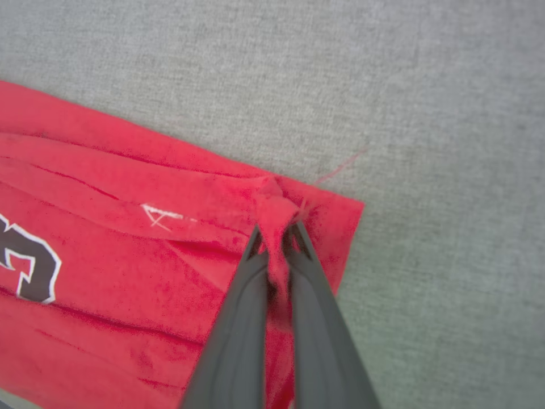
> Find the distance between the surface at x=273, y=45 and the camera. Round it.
5 in
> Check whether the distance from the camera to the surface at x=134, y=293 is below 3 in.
Nope
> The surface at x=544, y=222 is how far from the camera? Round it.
4 in
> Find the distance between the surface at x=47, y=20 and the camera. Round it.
7 in
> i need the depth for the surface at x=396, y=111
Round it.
5 in
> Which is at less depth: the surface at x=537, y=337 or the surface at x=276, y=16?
The surface at x=537, y=337
